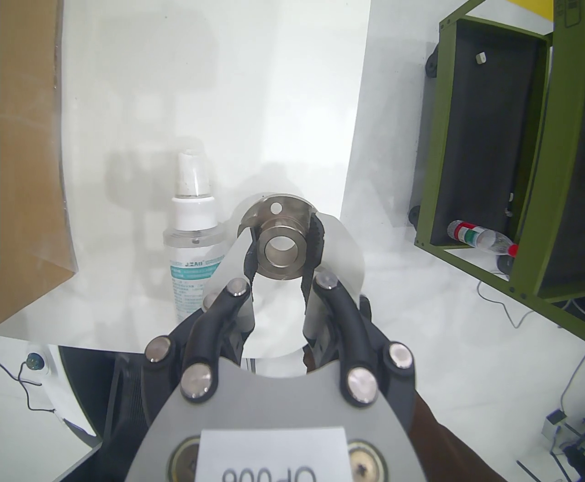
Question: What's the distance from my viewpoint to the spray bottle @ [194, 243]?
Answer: About 135 mm.

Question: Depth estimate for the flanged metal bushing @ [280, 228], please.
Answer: About 117 mm.

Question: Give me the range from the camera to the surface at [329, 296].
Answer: About 83 mm.

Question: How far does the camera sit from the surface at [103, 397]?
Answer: About 599 mm.

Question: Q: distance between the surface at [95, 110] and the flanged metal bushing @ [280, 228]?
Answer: About 144 mm.

